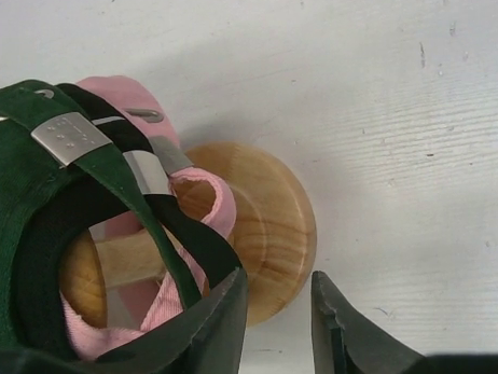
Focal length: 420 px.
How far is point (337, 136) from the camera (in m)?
0.32
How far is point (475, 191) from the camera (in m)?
0.29
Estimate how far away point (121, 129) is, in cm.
16.0
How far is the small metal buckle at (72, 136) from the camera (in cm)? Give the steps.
Physical span ≈ 1.8 cm
Edge pixels: (54, 156), (87, 120)
Apparent span = √((87 - 54)² + (156 - 120)²) = 49 px
Distance from the camera = focal length × physical span / apparent span = 420 × 1.8 / 49 = 15.4 cm
